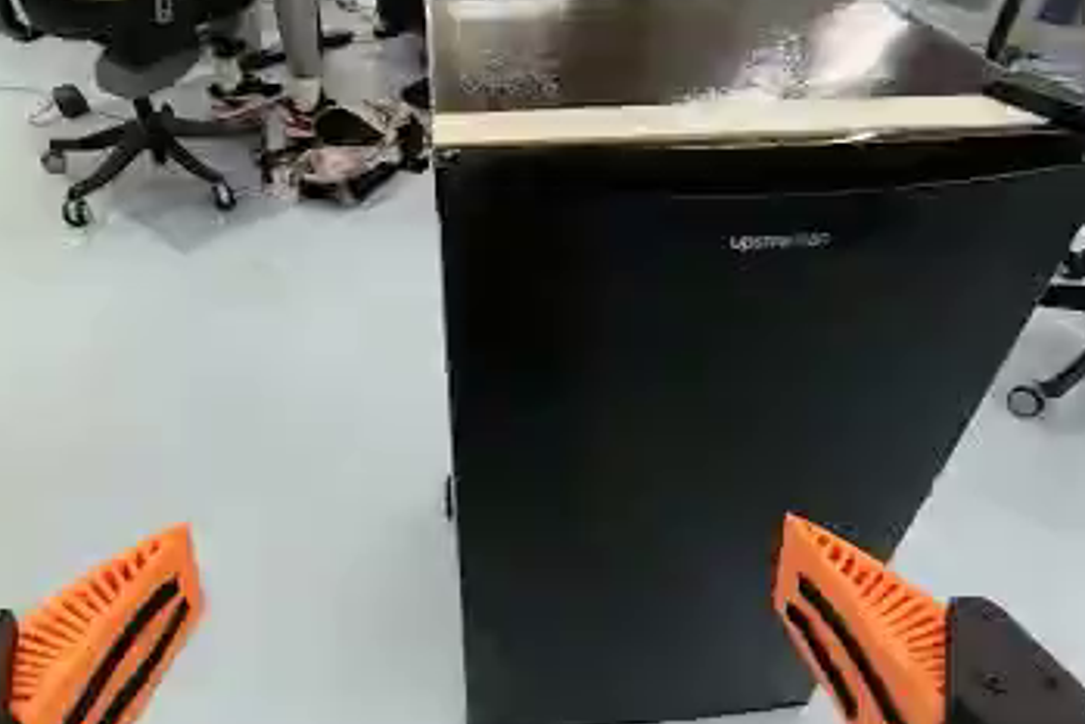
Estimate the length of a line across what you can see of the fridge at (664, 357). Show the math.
True span ≈ 45.2 cm
Opposite edges: (447, 366), (1012, 345)
Span in pixels = √((1012 − 447)² + (366 − 345)²) = 565 px
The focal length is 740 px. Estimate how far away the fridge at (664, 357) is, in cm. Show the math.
Distance from the camera = focal length × true span / span in pixels = 740 × 45.2 / 565 = 59.2 cm
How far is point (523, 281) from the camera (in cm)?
51.7
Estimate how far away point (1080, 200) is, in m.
0.509
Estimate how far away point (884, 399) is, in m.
0.618
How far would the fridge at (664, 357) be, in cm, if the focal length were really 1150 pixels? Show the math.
Distance from the camera = focal length × true span / span in pixels = 1150 × 45.2 / 565 = 92.0 cm
